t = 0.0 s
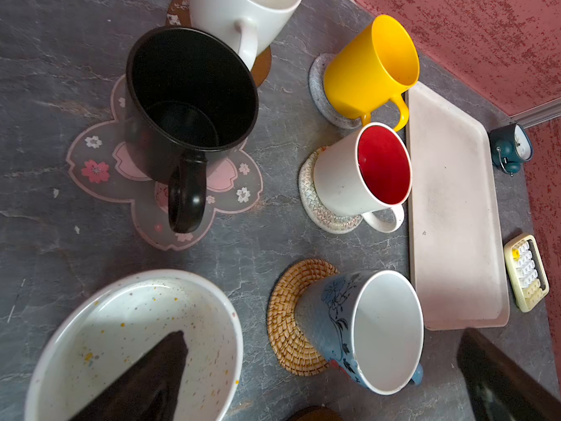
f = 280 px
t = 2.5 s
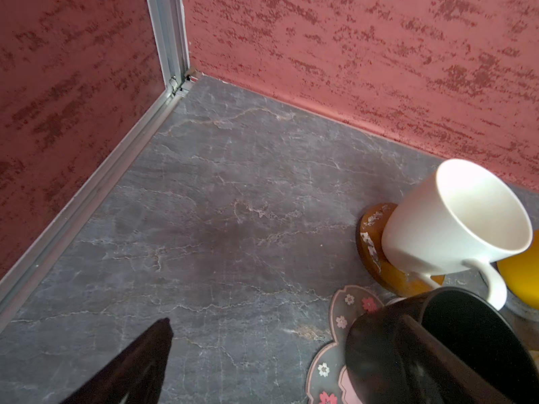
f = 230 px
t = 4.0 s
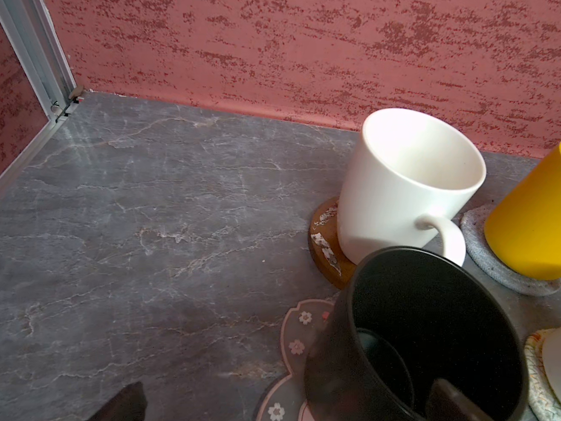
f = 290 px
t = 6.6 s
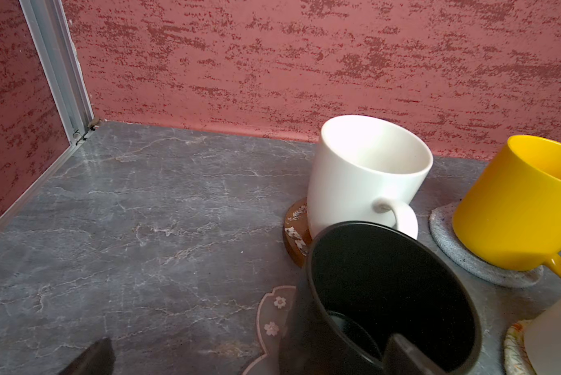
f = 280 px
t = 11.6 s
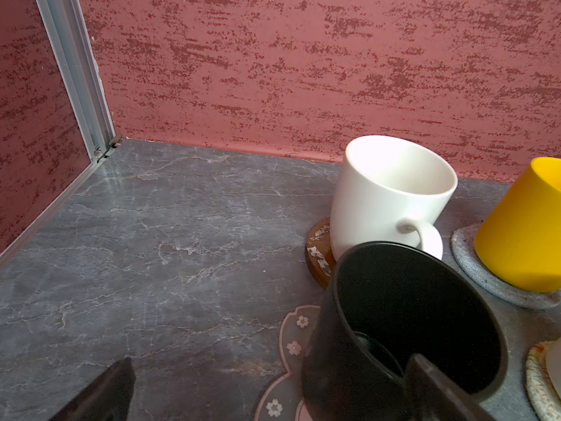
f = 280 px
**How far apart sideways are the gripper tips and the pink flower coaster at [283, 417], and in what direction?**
right: 1.1 centimeters

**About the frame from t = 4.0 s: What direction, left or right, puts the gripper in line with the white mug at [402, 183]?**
right

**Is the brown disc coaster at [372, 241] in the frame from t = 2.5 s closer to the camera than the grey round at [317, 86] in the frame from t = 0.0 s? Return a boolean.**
true

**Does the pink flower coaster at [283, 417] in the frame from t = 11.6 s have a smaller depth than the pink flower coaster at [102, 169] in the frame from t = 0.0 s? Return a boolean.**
true

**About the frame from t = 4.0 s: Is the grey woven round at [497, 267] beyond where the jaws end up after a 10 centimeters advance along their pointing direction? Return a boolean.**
true

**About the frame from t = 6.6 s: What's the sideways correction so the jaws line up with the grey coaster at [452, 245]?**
right: 21.9 centimeters

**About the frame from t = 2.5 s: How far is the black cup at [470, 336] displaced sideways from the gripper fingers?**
right: 14.0 centimeters

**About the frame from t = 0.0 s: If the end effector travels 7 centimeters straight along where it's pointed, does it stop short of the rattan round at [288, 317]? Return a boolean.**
true

